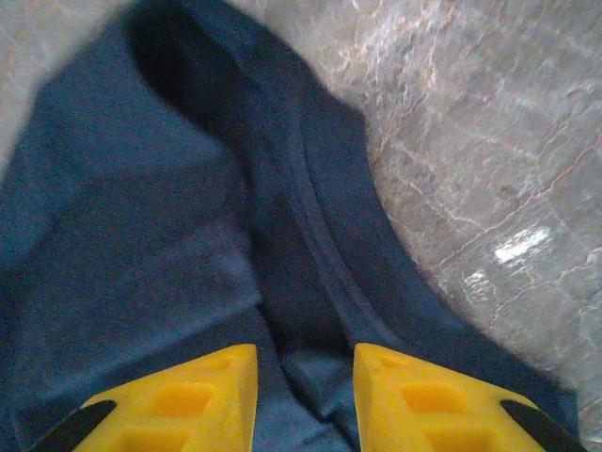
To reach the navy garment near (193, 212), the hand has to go left.
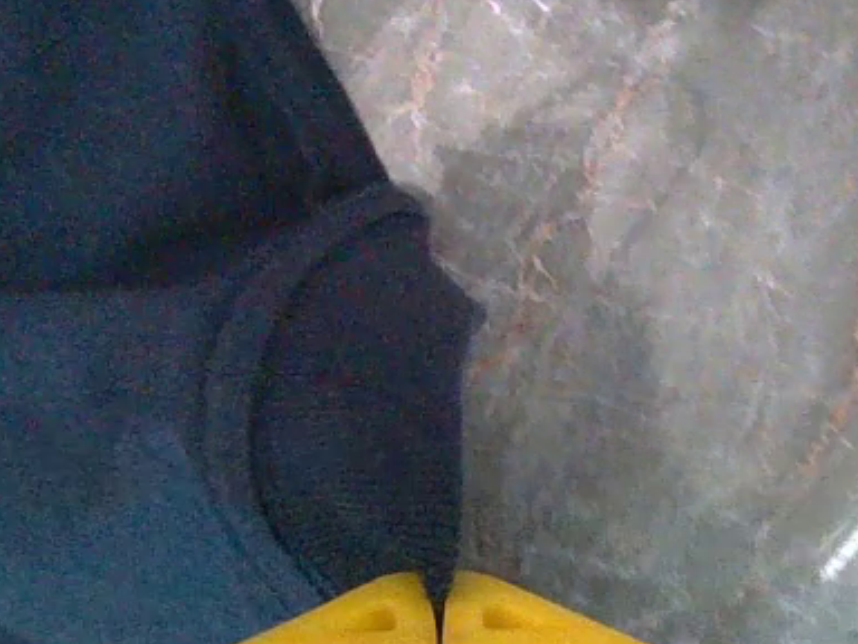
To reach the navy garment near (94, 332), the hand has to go left.
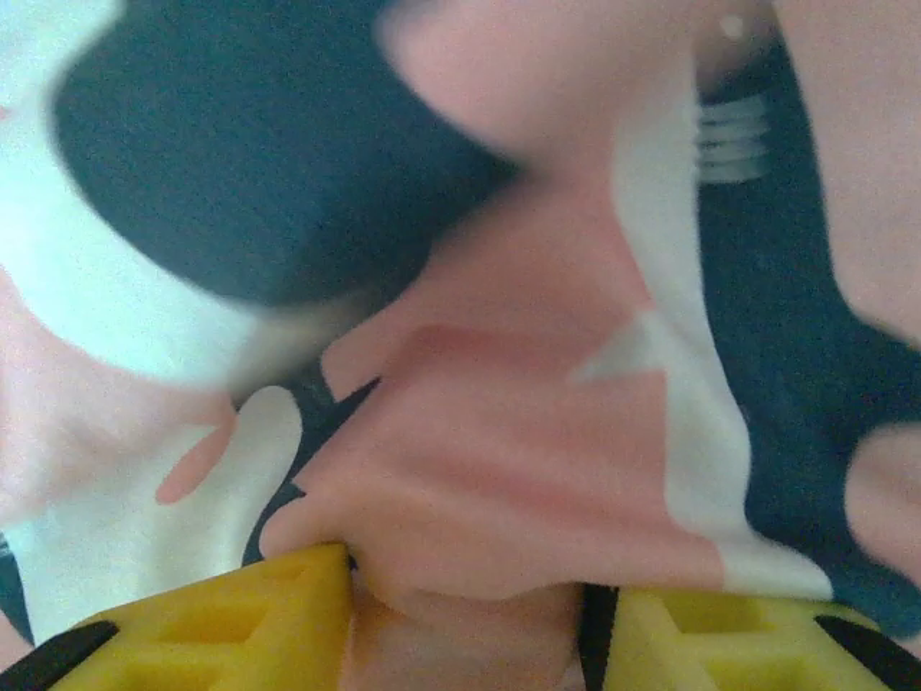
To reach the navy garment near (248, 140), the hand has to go left.
